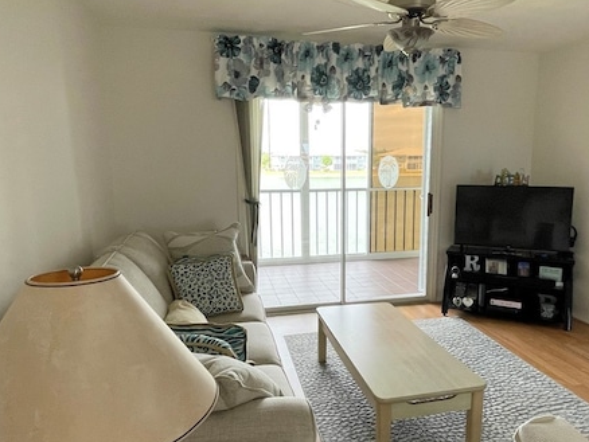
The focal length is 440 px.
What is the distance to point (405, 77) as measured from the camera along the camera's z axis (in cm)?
385

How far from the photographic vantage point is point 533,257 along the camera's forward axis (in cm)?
359

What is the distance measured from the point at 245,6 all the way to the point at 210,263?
1698 mm

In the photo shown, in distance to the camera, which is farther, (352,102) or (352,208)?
(352,208)

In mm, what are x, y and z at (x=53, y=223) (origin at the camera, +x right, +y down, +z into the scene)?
(-1154, 16, 2285)

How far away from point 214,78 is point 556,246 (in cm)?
315

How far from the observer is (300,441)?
1.33m

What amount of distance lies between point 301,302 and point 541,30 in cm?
308

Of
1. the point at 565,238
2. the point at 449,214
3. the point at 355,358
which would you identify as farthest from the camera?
the point at 449,214

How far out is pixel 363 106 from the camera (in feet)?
13.9

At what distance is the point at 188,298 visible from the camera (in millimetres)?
2832

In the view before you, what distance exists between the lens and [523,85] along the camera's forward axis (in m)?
4.09

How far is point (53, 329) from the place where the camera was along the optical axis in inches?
30.9

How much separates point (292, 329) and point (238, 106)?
74.8 inches

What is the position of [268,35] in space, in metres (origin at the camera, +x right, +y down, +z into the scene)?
(-0.20, -1.50, 3.68)

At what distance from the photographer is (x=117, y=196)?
3737 mm

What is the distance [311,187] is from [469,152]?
6.52ft

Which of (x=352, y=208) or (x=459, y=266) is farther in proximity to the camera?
(x=352, y=208)

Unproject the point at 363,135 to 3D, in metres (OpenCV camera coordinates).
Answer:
(0.74, -0.90, 4.65)

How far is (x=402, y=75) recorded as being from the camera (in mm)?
3844

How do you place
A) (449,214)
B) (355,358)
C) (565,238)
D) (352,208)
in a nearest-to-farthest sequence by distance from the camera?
(355,358) < (565,238) < (449,214) < (352,208)

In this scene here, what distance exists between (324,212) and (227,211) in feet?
6.66
